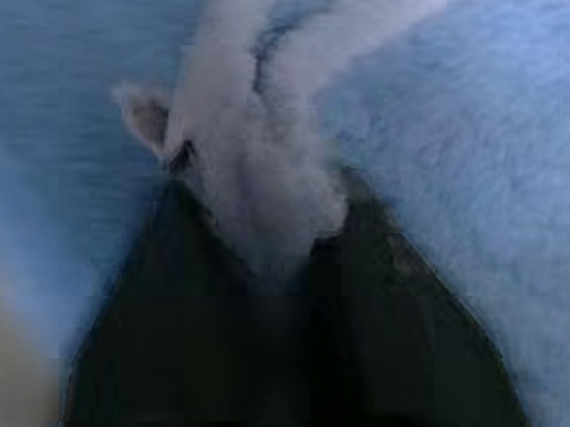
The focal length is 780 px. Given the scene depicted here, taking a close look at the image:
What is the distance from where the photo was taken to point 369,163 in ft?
0.311

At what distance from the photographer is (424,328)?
69 mm

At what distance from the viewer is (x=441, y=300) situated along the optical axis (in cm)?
7.2

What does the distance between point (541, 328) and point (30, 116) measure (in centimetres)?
7.1

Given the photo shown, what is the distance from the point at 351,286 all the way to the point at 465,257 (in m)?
0.031

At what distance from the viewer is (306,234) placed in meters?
0.074

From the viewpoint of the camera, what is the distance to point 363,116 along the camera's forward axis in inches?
3.77

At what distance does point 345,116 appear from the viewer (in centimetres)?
9.4

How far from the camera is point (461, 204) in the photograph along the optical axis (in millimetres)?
100

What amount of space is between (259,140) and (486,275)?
0.035 metres

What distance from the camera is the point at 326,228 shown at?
0.242ft

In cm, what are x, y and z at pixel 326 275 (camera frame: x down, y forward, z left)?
(0.5, 7.1, -0.3)

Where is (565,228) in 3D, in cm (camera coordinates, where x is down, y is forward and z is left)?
(0.2, 10.3, -3.5)

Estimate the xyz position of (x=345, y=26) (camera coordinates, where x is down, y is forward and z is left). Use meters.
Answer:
(-0.024, 0.100, -0.008)

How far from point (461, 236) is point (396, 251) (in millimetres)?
27

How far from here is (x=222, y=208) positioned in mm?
79
